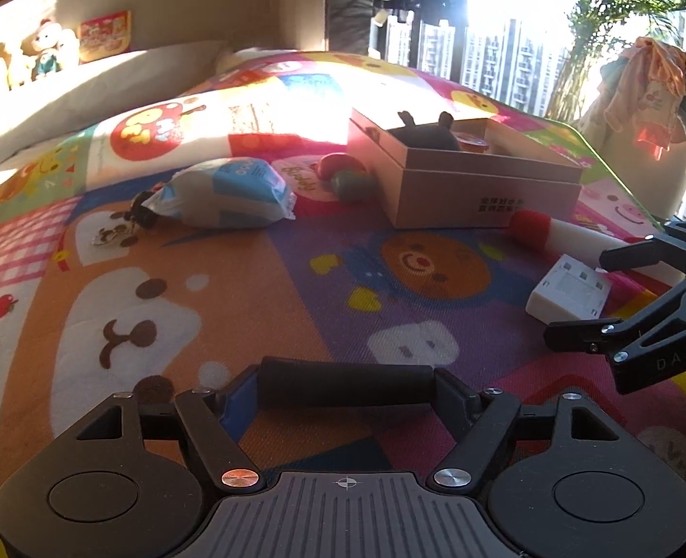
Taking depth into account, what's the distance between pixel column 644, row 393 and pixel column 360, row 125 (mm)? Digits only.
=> 362
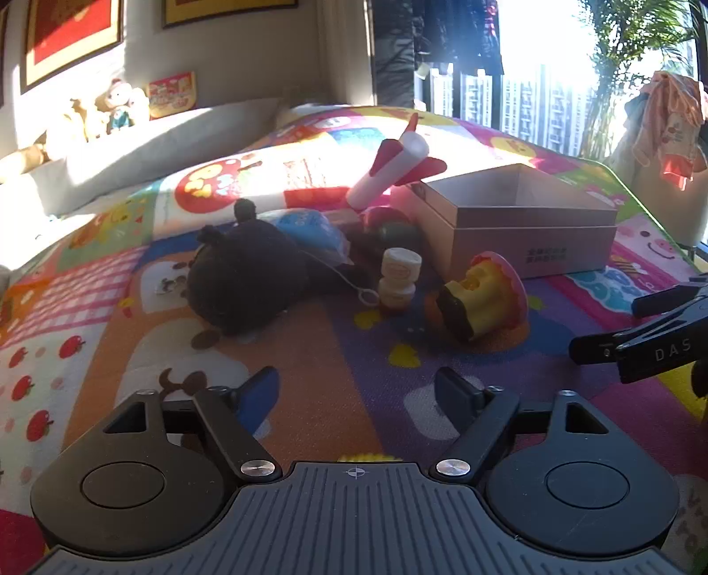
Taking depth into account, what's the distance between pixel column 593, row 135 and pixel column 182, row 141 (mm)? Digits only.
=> 2194
